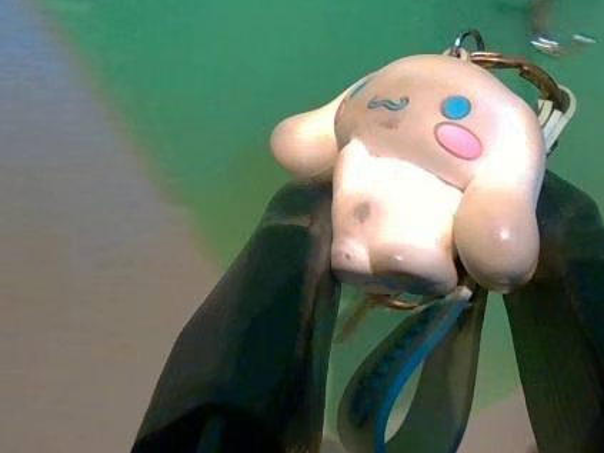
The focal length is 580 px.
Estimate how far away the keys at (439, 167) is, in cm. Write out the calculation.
Physical size ≈ 3.7 cm
Endpoints: (398, 59), (486, 289)
Apparent size = √((486 − 398)² + (289 − 59)²) = 246 px
Depth = focal length × physical size ÷ apparent size = 580 × 3.7 ÷ 246 = 8.7 cm
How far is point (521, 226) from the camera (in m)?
0.075
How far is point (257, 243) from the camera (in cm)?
7.5
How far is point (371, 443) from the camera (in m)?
0.079
